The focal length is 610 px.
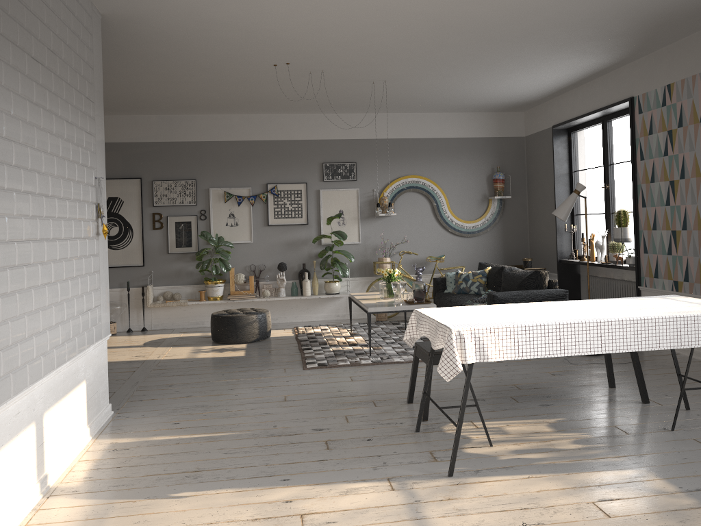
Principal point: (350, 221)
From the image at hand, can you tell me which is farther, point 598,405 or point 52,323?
point 598,405

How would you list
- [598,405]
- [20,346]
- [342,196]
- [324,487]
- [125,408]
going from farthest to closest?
[342,196] → [125,408] → [598,405] → [324,487] → [20,346]

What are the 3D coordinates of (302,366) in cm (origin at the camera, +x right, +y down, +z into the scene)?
(-47, 140, 589)

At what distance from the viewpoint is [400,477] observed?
3.20 metres

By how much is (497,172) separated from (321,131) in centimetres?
268

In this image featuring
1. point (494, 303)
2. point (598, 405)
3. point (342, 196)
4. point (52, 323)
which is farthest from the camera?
point (342, 196)

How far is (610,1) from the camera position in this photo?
4.67 metres

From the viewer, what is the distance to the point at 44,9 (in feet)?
11.0

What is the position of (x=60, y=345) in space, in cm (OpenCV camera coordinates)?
(-166, 71, 346)

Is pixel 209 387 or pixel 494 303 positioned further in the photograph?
pixel 494 303

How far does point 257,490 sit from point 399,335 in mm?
4271

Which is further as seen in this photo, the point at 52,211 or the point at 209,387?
the point at 209,387

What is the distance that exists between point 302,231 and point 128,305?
8.50ft

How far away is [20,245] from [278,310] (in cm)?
590

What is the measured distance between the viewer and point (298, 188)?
874 cm

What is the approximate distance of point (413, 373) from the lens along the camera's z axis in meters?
4.50

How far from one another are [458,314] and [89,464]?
2.34 m

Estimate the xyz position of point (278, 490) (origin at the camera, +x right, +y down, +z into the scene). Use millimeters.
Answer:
(-368, 1370, 3085)

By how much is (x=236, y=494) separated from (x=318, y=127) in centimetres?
638

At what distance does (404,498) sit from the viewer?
116 inches

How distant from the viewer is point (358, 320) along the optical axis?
862 cm

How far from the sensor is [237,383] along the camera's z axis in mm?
5311

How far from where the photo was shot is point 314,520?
2.76 metres
